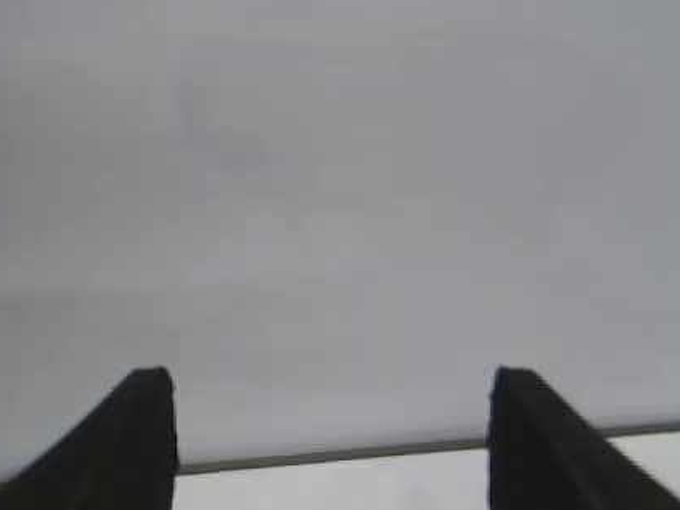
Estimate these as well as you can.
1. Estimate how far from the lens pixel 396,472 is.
343 millimetres
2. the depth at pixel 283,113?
225 millimetres
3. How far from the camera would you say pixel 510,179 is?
259 millimetres
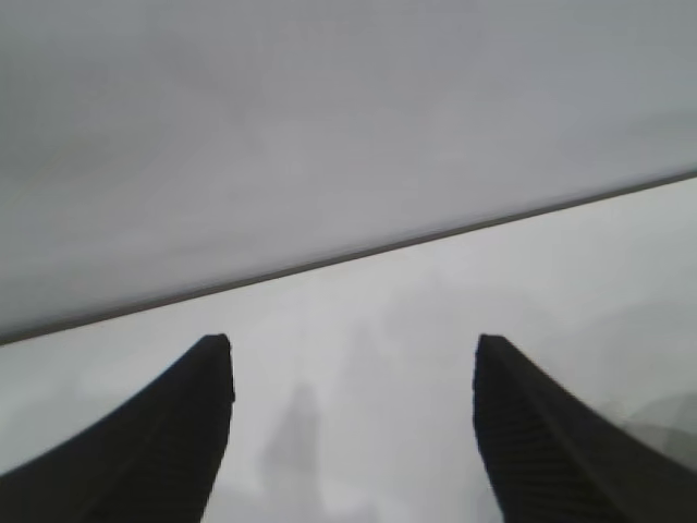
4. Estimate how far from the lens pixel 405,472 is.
277 millimetres
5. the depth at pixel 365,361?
296 millimetres
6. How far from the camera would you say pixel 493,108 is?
280 millimetres
